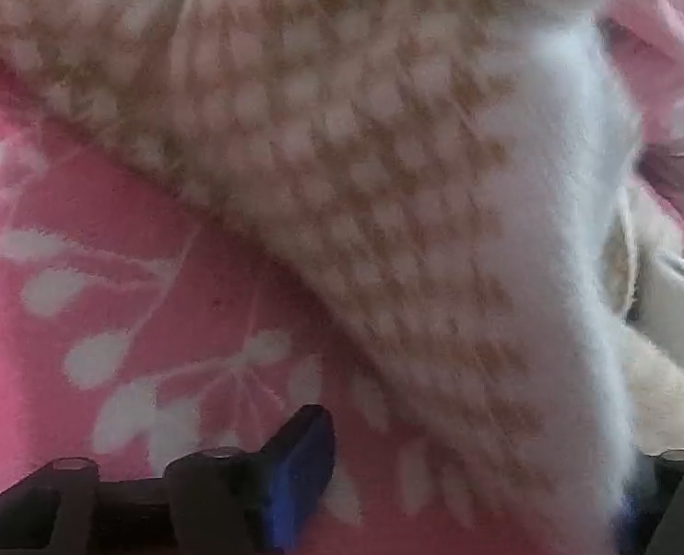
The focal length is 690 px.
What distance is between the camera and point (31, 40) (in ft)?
0.48

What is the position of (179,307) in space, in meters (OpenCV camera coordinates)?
(-0.036, 0.007, 0.148)

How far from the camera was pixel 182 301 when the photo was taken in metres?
0.15

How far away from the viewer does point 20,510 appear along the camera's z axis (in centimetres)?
8.4

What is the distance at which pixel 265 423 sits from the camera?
0.467 feet

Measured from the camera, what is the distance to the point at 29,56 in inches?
5.86

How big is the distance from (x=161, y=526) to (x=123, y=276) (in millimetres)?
66

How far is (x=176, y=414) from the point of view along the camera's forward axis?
0.13 m

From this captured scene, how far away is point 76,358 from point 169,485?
0.136ft

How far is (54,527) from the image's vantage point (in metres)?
0.08

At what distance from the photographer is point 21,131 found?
0.14m

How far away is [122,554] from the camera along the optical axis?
0.09 m

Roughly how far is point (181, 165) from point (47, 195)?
3.2cm

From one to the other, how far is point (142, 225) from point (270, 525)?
0.275 ft

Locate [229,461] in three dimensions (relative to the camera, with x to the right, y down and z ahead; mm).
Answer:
(-17, 28, 102)

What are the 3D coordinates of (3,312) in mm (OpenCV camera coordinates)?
(-63, 6, 117)
